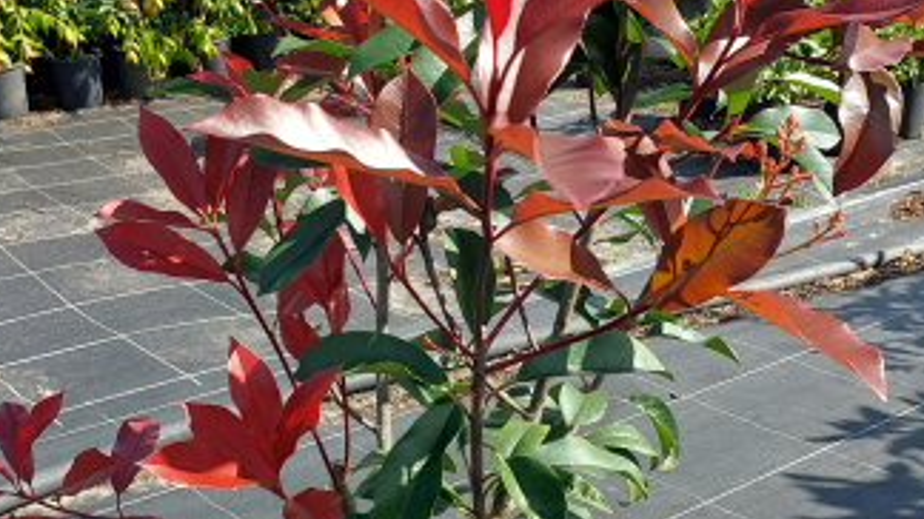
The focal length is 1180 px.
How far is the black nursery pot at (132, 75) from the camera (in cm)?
644.3
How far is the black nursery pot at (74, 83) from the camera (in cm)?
618.0
